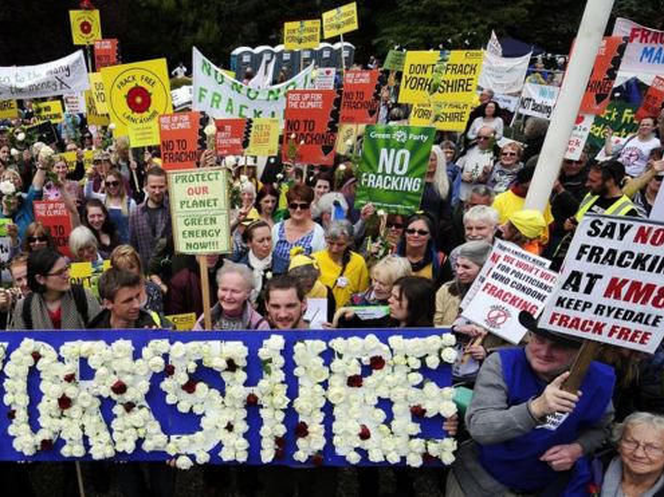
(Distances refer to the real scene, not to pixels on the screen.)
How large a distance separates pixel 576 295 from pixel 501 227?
115 inches

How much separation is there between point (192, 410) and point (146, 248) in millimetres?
3231

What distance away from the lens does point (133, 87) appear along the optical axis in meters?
7.33

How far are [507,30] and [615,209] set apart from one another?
32942mm

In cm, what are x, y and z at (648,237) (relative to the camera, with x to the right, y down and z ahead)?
(129, -4, 244)

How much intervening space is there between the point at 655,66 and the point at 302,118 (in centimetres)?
739

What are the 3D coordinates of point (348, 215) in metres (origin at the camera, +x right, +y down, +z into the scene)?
(0.19, -0.40, 6.90)

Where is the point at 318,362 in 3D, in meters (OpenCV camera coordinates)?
(-0.08, 0.64, 3.25)

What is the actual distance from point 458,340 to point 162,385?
201 cm

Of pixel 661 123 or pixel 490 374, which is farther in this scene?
pixel 661 123

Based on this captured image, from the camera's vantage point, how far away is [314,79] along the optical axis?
12.7 meters

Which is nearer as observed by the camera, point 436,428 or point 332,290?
point 436,428

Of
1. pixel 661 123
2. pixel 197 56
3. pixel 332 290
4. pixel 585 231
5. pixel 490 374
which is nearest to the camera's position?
pixel 585 231

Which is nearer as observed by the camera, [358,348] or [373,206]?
[358,348]

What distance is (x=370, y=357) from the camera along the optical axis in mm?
3267

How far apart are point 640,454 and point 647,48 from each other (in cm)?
1043

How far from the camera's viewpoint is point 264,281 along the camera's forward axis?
5.18m

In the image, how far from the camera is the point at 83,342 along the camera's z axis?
129 inches

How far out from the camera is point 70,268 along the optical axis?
485 cm

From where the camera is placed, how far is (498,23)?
105ft

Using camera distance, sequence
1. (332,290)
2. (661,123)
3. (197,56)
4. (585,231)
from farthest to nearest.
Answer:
(661,123), (197,56), (332,290), (585,231)

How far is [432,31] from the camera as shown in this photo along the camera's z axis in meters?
32.2

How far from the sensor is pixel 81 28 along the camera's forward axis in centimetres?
1261
